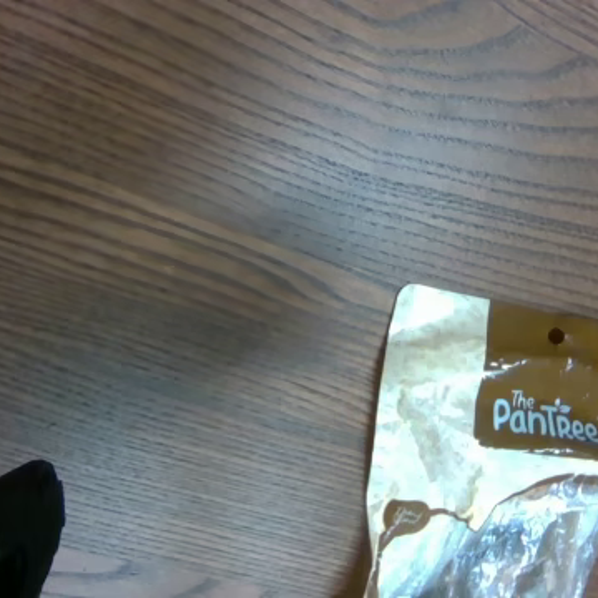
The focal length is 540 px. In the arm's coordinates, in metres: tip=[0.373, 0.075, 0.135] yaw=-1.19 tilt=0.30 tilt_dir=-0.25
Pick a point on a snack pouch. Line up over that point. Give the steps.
Snack pouch: at (527, 392)
Going straight down, the gripper lands at: (271, 308)
Error right in the image ≈ 0.119 m
Error up in the image ≈ -0.043 m
Image right, in the arm's axes = (cos(yaw), sin(yaw)) = (cos(-1.19), sin(-1.19)) = (0.372, -0.928)
Image up, in the arm's axes = (-sin(yaw), cos(yaw)) = (0.928, 0.372)
Move = error right × image right + error up × image up = 0.119 × (0.372, -0.928) + (-0.043) × (0.928, 0.372) = (0.004, -0.126) m
Target = tip + move = (0.373, 0.075) + (0.004, -0.126) = (0.377, -0.051) m
Length of the move = √(0.004² + (-0.126)²) = 0.126 m
Lined up before the move (within 0.02 m)? 0.126 ≥ 0.02, so no
